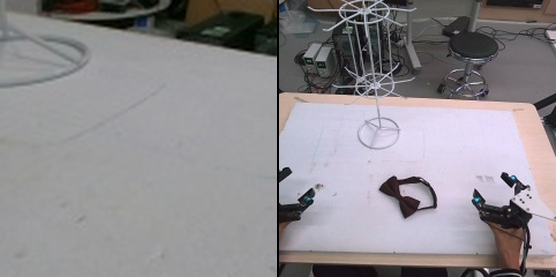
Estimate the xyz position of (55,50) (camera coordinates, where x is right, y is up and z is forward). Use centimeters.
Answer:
(-6.9, 7.4, 44.4)

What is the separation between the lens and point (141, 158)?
28.8 cm

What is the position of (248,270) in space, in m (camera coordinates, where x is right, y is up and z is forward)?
(0.042, -0.050, 0.204)

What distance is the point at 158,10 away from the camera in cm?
304.3

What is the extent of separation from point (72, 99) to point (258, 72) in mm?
152

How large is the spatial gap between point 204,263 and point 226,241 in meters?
0.018

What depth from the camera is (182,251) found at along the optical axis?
0.707ft

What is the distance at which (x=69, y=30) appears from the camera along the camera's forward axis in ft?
1.764

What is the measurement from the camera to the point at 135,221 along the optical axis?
235 mm

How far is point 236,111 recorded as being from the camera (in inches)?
13.63

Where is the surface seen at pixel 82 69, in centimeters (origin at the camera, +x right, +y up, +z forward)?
(-4.4, 5.5, 42.5)

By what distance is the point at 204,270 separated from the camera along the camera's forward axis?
0.204 m

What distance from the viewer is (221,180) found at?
266mm

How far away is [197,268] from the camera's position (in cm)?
20.6

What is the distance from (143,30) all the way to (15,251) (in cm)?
276.9
